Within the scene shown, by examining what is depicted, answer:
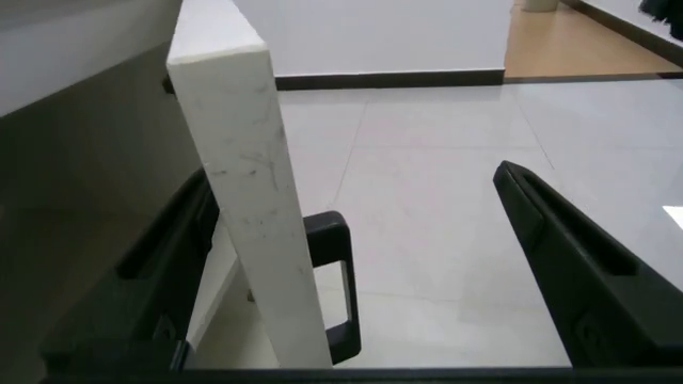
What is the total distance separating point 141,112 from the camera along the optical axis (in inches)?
17.90

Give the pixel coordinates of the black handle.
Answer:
(332, 288)

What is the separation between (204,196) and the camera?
0.11 meters

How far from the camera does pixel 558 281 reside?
0.09 meters

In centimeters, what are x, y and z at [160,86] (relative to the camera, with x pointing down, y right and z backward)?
(-13.6, -22.1, -43.1)

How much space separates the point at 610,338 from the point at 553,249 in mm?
25

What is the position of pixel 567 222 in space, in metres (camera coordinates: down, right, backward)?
(0.007, 0.063, -0.095)

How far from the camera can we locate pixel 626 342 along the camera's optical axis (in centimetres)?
7.0

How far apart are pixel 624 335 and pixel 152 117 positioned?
512mm

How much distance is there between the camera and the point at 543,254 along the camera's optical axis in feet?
0.32

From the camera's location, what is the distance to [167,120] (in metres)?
0.47

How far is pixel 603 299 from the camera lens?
75 mm

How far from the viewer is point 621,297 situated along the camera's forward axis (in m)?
0.07
